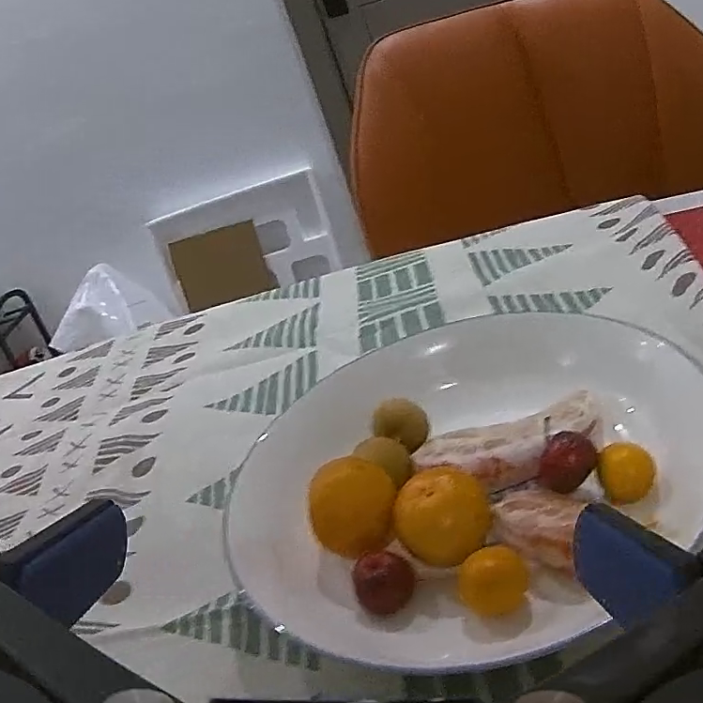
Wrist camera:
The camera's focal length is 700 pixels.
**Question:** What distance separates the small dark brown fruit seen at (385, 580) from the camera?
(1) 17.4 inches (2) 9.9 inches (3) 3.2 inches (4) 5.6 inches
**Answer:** (2) 9.9 inches

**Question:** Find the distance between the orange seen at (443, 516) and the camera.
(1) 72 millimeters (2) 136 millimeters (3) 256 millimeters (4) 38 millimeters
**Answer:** (3) 256 millimeters

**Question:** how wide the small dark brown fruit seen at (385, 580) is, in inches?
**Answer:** 0.9 inches

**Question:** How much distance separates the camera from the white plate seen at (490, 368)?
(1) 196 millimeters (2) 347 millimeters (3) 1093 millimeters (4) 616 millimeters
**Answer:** (2) 347 millimeters

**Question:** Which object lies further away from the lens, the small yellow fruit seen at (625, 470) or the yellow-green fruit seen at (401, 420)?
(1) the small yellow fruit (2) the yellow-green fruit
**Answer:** (2) the yellow-green fruit

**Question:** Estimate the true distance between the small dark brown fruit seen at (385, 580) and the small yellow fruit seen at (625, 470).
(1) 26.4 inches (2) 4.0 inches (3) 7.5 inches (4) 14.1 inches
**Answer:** (2) 4.0 inches

